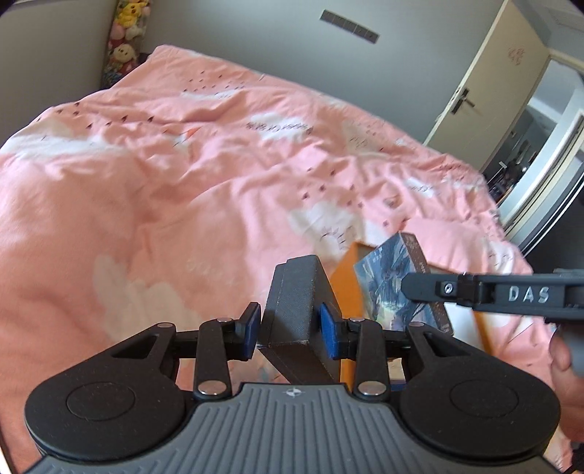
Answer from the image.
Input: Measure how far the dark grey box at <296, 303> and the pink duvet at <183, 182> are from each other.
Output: 12.5 inches.
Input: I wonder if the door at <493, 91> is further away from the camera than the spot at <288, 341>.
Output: Yes.
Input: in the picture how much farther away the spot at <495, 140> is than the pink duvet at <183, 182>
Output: 52.2 inches.
